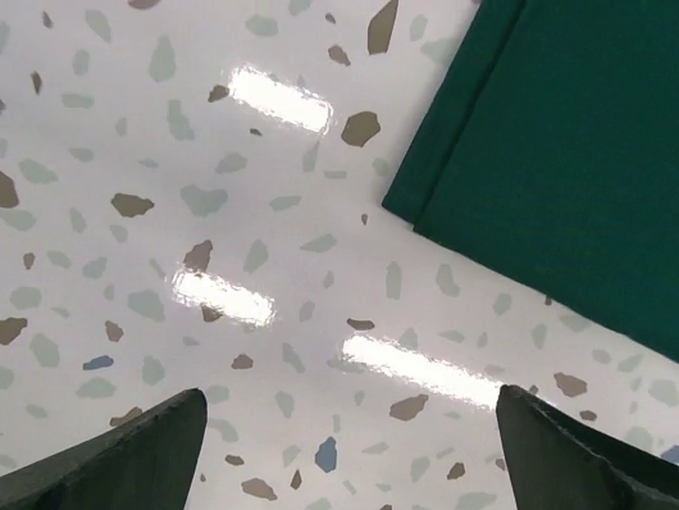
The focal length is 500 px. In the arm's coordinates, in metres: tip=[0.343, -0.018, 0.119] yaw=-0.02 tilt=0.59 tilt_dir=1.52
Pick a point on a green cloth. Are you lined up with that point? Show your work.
Green cloth: pixel (609, 173)
Going straight down, the gripper lands at: (355, 305)
Gap right in the image ≈ 0.123 m
Gap up in the image ≈ 0.066 m
Image right, in the arm's axes = (cos(yaw), sin(yaw)) = (cos(-0.02), sin(-0.02)) = (1.000, -0.020)
Image up, in the arm's axes = (-sin(yaw), cos(yaw)) = (0.020, 1.000)
Move = gap right * image right + gap up * image up = 0.123 * (1.000, -0.020) + 0.066 * (0.020, 1.000) = (0.124, 0.064) m
Target = tip + move = (0.343, -0.018) + (0.124, 0.064) = (0.467, 0.046) m
Length of the move = sqrt(0.124^2 + 0.064^2) = 0.140 m
Lined up (within 0.02 m)? 0.140 >= 0.02, so no
